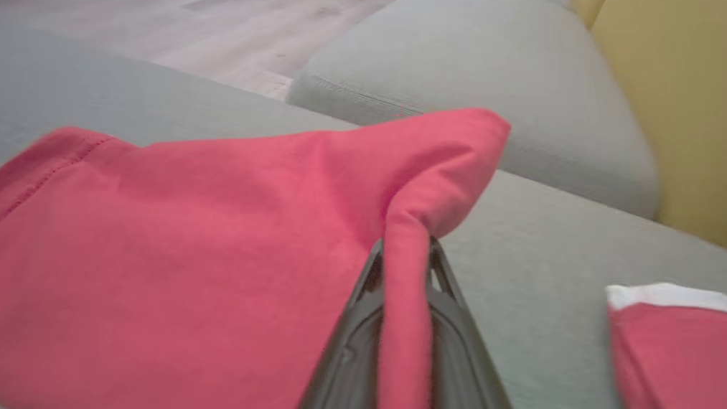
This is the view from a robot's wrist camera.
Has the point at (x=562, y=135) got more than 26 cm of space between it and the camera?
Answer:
Yes
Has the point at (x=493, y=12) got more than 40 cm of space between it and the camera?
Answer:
Yes
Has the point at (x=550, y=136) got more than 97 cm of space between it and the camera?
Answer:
No
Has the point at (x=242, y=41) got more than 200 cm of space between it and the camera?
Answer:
No
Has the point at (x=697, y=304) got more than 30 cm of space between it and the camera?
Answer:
No
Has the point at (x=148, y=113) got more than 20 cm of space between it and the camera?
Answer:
Yes
